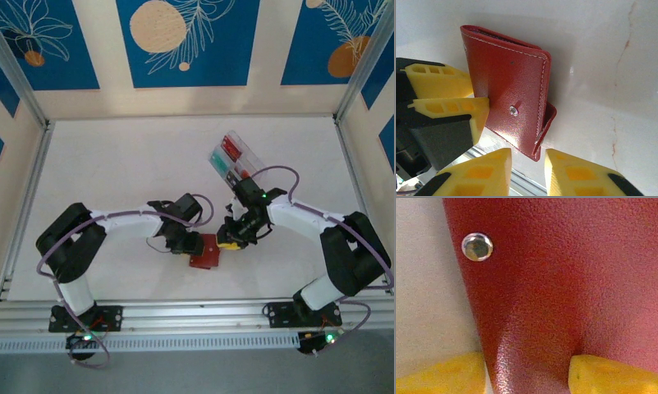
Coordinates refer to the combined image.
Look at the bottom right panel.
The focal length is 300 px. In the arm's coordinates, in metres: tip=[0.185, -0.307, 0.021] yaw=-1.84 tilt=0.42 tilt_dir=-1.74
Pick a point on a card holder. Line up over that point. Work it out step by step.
Card holder: at (607, 242)
Going straight down, the gripper lands at: (529, 367)
Error right in the picture ~ 0.018 m
Error up in the picture ~ 0.042 m
Picture right, in the arm's axes = (cos(yaw), sin(yaw)) = (cos(-1.84), sin(-1.84)) = (-0.266, -0.964)
Picture up, in the arm's axes = (-sin(yaw), cos(yaw)) = (0.964, -0.266)
Move = error right * picture right + error up * picture up = 0.018 * (-0.266, -0.964) + 0.042 * (0.964, -0.266) = (0.036, -0.029) m
New position = tip + move = (0.185, -0.307) + (0.036, -0.029) = (0.221, -0.336) m
Length of the move = sqrt(0.036**2 + (-0.029)**2) = 0.046 m
Lined up before moving (within 0.02 m)? 0.046 >= 0.02, so no
